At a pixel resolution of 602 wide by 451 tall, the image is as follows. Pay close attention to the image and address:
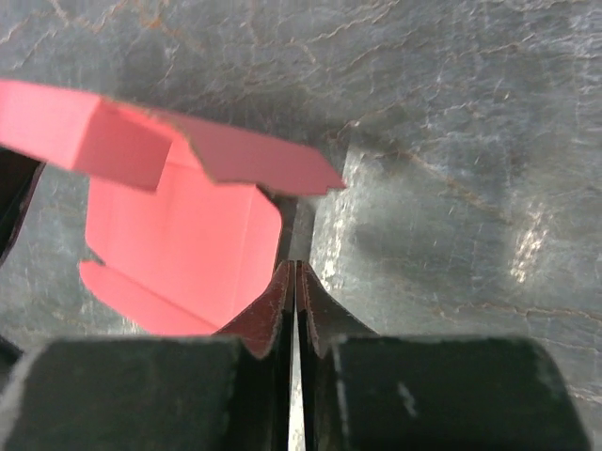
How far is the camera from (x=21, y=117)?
0.404 ft

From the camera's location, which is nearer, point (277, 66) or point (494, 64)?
point (494, 64)

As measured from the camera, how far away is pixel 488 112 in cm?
14.2

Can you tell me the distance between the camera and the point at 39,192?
287 mm

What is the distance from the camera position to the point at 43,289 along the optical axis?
0.311m

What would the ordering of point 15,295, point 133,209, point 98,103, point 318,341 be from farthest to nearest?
1. point 15,295
2. point 133,209
3. point 98,103
4. point 318,341

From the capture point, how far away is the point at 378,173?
0.542ft

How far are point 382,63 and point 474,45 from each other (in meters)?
0.036

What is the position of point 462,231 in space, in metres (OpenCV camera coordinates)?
(0.068, 0.002, 0.154)

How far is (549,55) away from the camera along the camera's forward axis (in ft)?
0.427

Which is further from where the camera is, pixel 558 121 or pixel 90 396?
pixel 558 121

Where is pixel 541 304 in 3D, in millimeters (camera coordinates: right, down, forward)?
(97, 32, 146)

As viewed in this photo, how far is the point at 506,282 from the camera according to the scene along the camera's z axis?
15.0cm

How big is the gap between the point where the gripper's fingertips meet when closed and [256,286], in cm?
6.4

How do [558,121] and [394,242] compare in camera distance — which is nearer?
[558,121]

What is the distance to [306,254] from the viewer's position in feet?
0.621

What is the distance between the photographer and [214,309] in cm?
22.4

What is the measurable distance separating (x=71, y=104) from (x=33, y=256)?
26.0 centimetres

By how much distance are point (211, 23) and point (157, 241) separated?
0.132m

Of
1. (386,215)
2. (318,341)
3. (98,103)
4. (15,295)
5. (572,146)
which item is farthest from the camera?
(15,295)

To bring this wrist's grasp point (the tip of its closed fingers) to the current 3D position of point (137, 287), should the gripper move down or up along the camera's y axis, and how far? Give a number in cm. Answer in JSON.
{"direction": "down", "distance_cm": 2.5}

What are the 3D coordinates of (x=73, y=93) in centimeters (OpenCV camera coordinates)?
(-6.9, -4.1, 11.1)

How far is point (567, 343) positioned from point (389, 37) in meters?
0.143

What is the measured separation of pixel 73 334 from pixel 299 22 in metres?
0.295

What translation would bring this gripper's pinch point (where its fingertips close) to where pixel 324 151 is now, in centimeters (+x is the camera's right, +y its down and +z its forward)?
(1.4, -5.4, 2.6)

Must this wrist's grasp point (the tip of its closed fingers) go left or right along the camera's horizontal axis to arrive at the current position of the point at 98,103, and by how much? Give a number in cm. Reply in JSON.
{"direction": "left", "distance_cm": 5.7}

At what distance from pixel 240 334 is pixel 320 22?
14.5 centimetres
